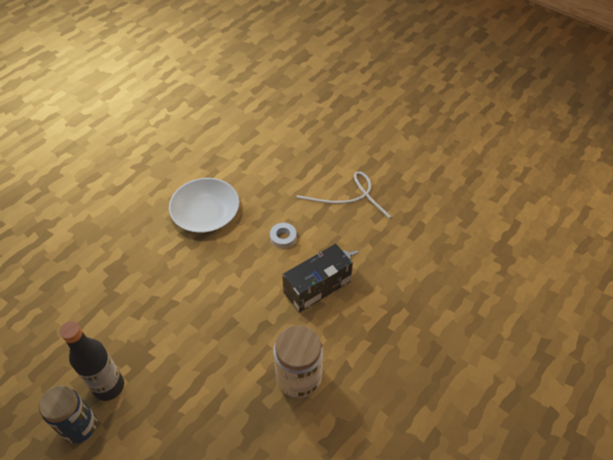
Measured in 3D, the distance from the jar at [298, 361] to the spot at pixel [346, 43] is 1.1 metres.
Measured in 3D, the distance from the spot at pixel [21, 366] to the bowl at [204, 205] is 0.5 metres.
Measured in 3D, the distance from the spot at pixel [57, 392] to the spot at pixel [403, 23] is 1.4 metres.
